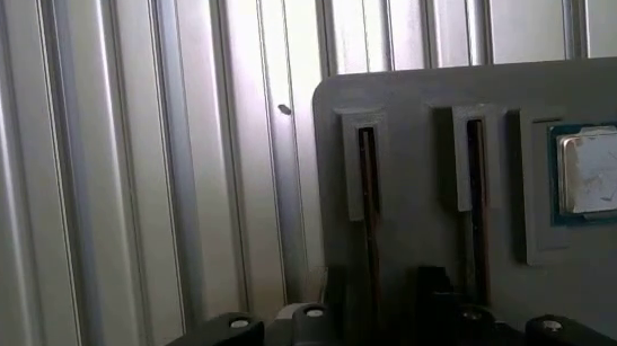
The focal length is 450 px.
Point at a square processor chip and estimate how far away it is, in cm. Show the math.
Position in the image: (596, 158)
Edge pixels: (596, 124), (599, 222)
Size in the image = √((599 - 596)² + (222 - 124)²) = 98 px
Physical size ≈ 3.6 cm
Depth = focal length × physical size / size in the image = 450 × 3.6 / 98 = 16.5 cm
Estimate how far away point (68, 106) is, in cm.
16.6
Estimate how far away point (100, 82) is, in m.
0.165
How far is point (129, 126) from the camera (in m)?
0.167
